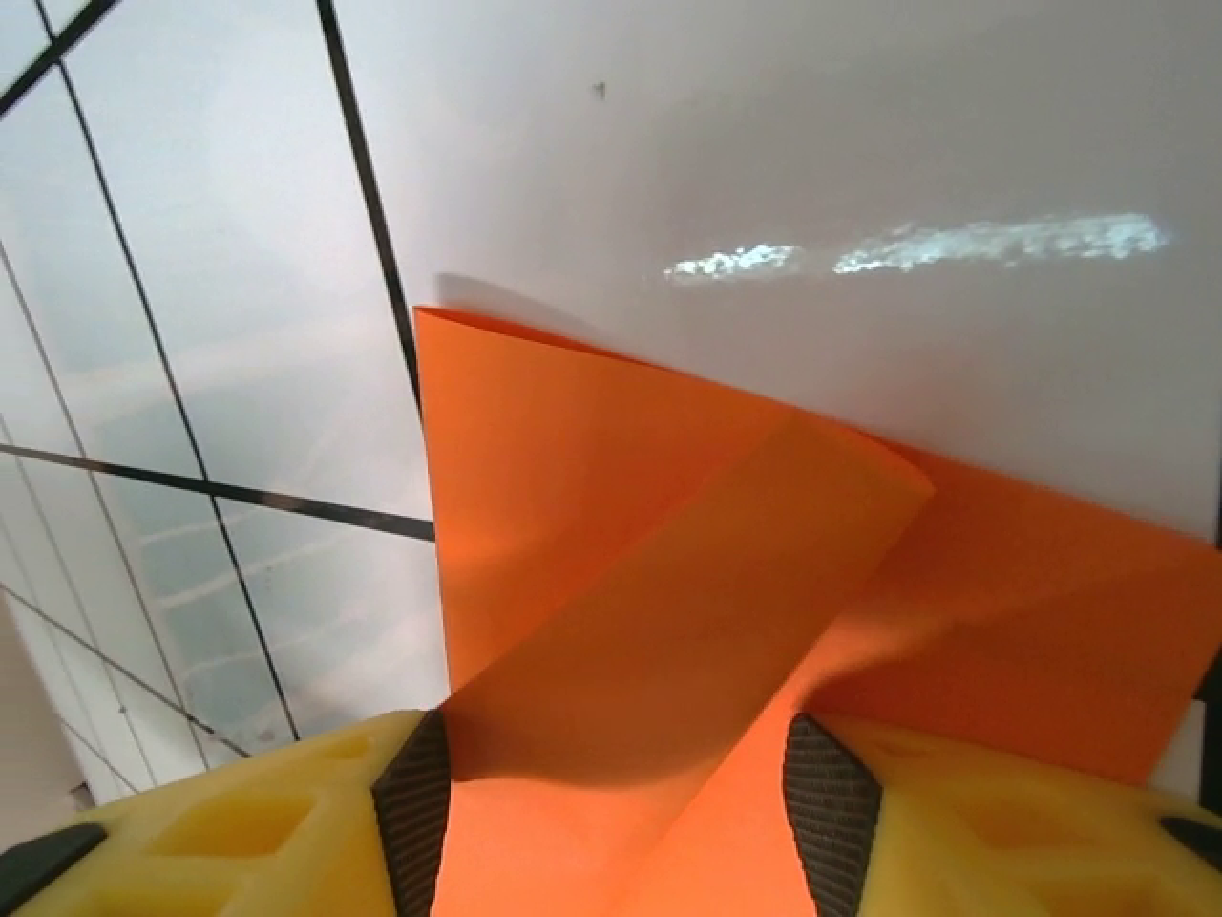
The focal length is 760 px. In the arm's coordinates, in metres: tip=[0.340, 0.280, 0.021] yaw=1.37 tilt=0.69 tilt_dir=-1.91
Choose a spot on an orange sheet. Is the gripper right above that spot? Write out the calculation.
Orange sheet: pixel (684, 562)
Where the gripper would land: (627, 745)
Gap right in the image ≈ 0.008 m
Gap up in the image ≈ 0.028 m
Image right, in the arm's axes = (cos(yaw), sin(yaw)) = (cos(1.37), sin(1.37)) = (0.199, 0.980)
Image up, in the arm's axes = (-sin(yaw), cos(yaw)) = (-0.980, 0.199)
Move = gap right × image right + gap up × image up = 0.008 × (0.199, 0.980) + 0.028 × (-0.980, 0.199) = (-0.026, 0.013) m
Goal = tip + move = (0.340, 0.280) + (-0.026, 0.013) = (0.314, 0.293) m
Length of the move = √((-0.026)² + 0.013²) = 0.029 m
Lined up (within 0.02 m)? 0.029 ≥ 0.02, so no
